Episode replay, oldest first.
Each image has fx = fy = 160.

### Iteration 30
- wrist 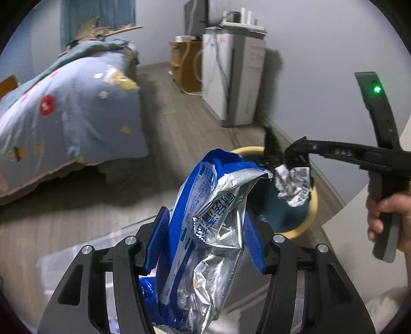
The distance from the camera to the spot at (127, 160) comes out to 594 mm.
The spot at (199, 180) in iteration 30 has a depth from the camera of 117 mm.
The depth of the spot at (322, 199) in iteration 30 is 597 mm.

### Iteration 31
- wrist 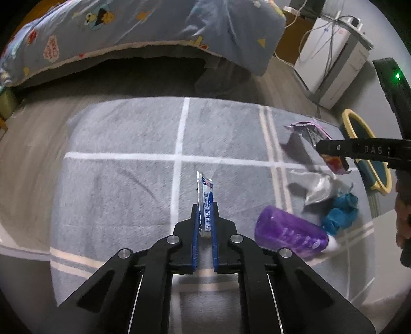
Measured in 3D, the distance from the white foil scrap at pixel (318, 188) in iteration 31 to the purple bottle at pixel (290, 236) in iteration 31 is 70 mm.
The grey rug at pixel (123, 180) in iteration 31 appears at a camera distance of 147 mm.

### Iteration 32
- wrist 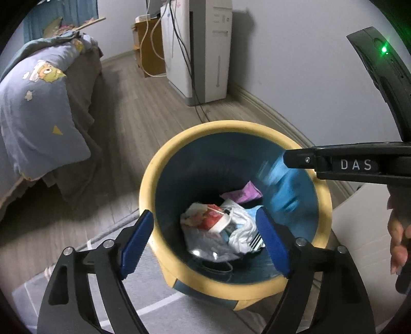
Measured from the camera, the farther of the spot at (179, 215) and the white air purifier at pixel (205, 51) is the white air purifier at pixel (205, 51).
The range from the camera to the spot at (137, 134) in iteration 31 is 173 mm.
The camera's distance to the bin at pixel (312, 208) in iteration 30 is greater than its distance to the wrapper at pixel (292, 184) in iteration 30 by 66 mm.

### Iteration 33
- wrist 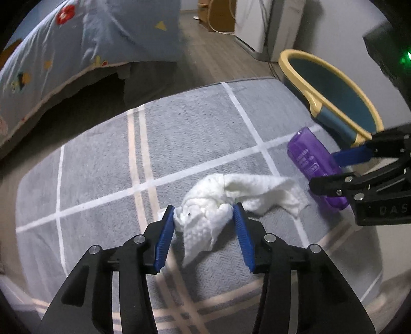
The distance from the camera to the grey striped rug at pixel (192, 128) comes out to 165 mm.
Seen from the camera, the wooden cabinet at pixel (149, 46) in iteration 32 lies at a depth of 862 mm.
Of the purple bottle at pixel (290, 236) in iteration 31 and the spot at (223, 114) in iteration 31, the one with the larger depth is the spot at (223, 114) in iteration 31.
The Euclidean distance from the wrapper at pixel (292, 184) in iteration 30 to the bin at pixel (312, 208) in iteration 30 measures 136 mm.
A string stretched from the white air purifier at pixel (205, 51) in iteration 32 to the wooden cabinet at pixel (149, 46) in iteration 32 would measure 660 mm.
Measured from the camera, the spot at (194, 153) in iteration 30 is 781 mm away.
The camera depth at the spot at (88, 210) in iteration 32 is 417 mm.
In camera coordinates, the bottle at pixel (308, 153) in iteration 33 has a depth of 127 mm.
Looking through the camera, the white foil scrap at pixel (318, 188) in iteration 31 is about 146 mm away.
